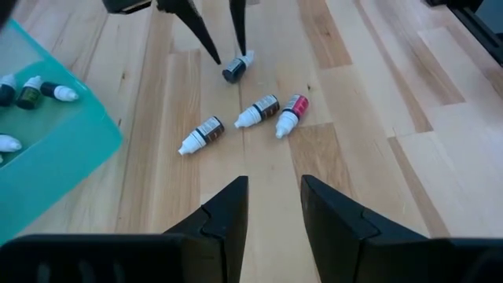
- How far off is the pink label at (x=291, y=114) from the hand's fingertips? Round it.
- Approx. 0.14 metres
